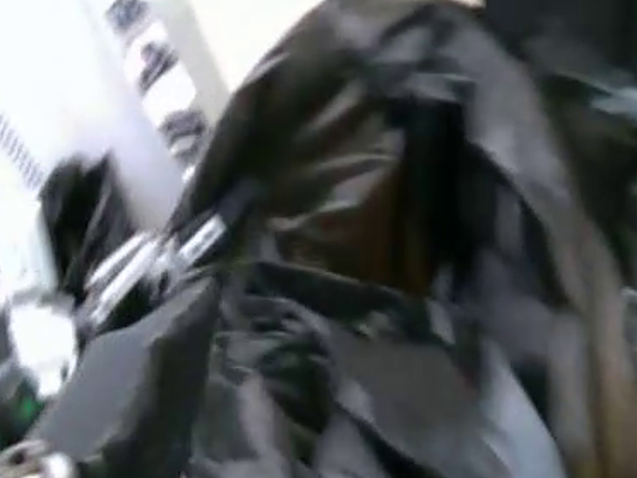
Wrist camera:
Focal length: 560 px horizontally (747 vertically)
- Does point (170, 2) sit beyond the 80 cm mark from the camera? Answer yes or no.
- yes
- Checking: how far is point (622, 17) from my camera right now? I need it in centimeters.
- 33.1 cm, roughly.
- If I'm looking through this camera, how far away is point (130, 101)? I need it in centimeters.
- About 131.8 cm from the camera.
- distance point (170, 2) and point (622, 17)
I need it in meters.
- Looks like 0.892 m.
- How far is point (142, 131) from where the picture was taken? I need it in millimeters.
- Point (142, 131) sits about 1348 mm away.
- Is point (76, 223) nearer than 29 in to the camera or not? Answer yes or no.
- no
